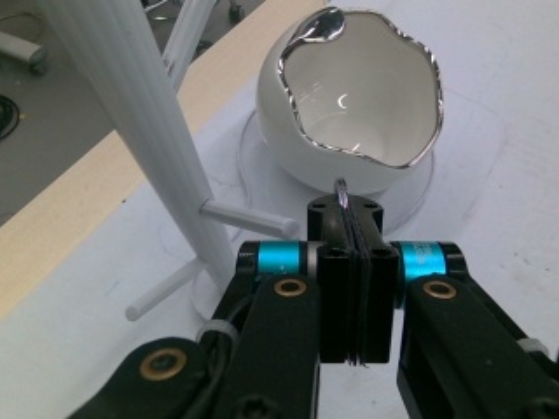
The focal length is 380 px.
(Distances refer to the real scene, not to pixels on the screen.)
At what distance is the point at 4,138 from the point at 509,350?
1425mm

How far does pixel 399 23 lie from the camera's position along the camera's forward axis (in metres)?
0.418

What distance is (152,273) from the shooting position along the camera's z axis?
28.8 centimetres

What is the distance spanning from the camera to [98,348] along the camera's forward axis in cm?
26.5

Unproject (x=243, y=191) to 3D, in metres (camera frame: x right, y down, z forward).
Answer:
(-0.028, -0.015, 0.307)

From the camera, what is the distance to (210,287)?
26.7 centimetres

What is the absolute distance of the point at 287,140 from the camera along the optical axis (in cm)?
24.0

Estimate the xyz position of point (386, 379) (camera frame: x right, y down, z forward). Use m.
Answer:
(0.072, 0.114, 0.249)

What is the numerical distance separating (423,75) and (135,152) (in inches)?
9.15

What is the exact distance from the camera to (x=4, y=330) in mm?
272

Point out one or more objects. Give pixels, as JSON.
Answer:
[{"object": "thin metal ring", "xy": [343, 192]}]

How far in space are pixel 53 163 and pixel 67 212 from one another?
0.938 m

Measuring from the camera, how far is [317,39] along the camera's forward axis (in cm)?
23.2

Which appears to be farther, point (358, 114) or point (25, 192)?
point (25, 192)

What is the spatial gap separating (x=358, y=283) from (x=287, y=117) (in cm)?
16.4

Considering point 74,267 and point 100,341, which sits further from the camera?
point 74,267

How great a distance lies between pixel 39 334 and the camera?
0.887ft

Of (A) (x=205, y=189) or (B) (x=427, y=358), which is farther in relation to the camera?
(A) (x=205, y=189)
